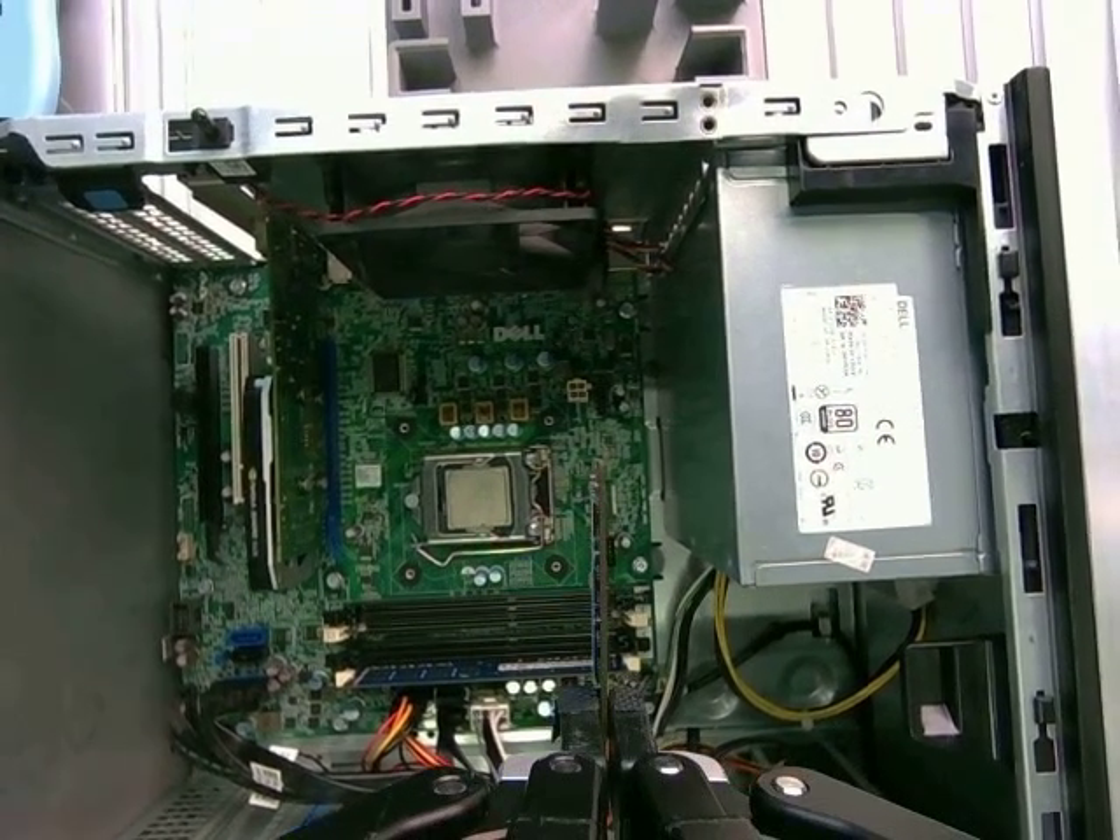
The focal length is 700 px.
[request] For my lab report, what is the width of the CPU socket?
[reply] 4.5 centimetres
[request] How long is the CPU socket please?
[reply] 6.6 centimetres
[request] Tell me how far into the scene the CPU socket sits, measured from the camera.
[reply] 35.2 centimetres
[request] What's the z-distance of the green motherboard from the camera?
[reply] 35.4 centimetres
